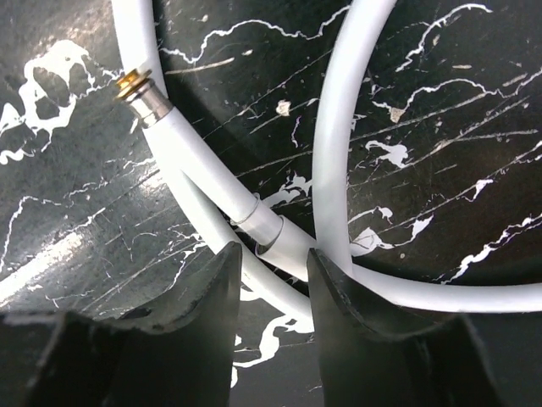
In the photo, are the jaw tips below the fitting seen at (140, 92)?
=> yes
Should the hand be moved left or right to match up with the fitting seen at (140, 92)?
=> left
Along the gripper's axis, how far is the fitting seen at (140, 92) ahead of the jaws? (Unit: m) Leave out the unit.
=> 0.021
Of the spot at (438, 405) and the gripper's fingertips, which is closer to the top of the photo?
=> the gripper's fingertips
